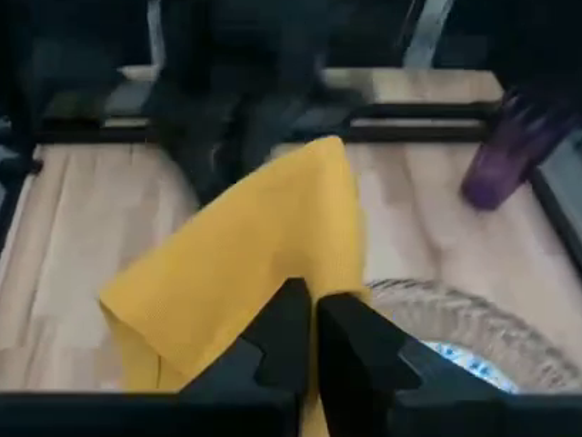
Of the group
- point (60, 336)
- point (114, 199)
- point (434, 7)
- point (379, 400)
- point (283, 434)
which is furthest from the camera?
point (434, 7)

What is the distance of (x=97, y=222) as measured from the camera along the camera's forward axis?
1.907 ft

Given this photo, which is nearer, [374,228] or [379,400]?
[379,400]

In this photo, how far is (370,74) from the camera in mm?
833

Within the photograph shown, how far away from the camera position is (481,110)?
0.784 meters

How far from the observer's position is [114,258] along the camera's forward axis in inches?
21.80

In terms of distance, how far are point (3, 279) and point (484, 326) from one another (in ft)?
1.873

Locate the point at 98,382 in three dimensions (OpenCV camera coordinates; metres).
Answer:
(-0.199, 0.170, 0.467)

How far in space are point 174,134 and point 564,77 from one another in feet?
6.108

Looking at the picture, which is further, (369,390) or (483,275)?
(483,275)

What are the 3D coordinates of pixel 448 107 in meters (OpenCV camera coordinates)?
(0.262, -0.185, 0.785)

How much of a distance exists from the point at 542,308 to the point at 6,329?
63.3 cm

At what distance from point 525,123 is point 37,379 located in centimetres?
61.6

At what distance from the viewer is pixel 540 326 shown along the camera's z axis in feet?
1.894

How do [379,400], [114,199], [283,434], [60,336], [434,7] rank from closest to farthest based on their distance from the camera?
[283,434], [379,400], [60,336], [114,199], [434,7]

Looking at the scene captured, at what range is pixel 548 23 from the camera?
1520mm

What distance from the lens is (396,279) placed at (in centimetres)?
58.9

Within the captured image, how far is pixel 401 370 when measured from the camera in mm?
64

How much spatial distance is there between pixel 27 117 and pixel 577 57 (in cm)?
174.1

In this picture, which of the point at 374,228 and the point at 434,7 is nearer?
the point at 374,228

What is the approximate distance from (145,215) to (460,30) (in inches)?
52.37

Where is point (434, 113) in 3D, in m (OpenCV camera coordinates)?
(0.235, -0.174, 0.774)

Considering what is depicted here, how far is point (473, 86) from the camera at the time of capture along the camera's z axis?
84.8 centimetres
